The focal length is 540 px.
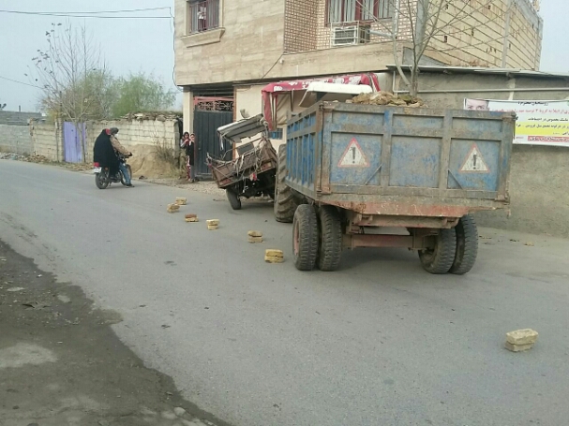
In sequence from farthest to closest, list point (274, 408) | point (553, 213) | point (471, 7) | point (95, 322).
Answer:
point (471, 7), point (553, 213), point (95, 322), point (274, 408)

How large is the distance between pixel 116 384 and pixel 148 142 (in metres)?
21.0

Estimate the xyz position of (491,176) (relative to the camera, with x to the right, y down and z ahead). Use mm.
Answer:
(2311, -408, 5977)

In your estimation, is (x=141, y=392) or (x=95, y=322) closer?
(x=141, y=392)

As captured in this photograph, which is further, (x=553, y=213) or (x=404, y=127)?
(x=553, y=213)

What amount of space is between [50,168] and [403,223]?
921 inches

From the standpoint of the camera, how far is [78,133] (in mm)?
29250

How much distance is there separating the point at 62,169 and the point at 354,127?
72.0ft

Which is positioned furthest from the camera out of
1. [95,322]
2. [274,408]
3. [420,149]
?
[420,149]

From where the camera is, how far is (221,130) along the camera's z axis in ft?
40.6

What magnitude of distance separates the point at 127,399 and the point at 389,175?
3598mm

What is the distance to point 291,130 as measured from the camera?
824 cm

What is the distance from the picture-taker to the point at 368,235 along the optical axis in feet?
21.4

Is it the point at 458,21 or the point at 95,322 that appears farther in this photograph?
the point at 458,21

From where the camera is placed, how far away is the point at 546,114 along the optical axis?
9.65 m

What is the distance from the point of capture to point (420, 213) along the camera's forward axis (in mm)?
5820

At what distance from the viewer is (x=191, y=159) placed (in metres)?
19.0

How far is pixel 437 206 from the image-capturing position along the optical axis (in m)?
5.85

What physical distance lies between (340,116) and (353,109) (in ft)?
0.53

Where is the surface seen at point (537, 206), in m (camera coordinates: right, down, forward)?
(4.78, -0.12, 10.12)

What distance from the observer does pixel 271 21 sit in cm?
1642

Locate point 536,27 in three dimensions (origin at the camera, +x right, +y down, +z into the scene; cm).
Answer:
(986, -726, 2095)

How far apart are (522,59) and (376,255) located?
14.7 metres
